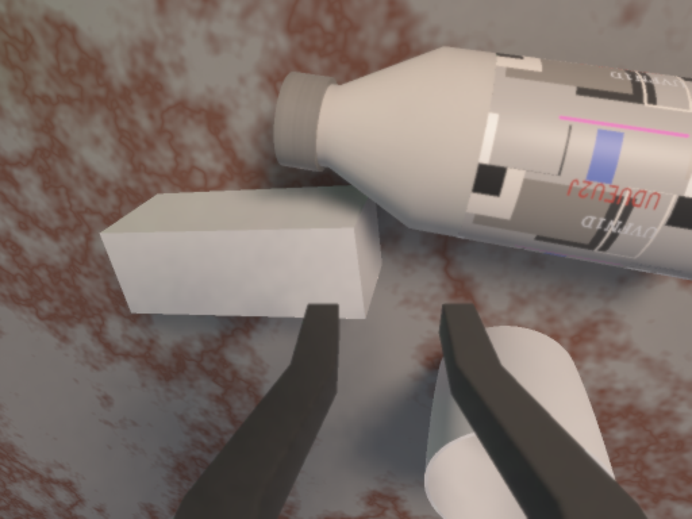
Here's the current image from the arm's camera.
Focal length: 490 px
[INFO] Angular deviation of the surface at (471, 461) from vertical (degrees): 3
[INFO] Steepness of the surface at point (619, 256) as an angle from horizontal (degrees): 40
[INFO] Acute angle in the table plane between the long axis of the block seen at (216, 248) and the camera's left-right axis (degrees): 7
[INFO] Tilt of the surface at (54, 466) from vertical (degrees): 90
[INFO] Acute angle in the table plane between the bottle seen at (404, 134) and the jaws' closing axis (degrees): 6
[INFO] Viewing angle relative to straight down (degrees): 32
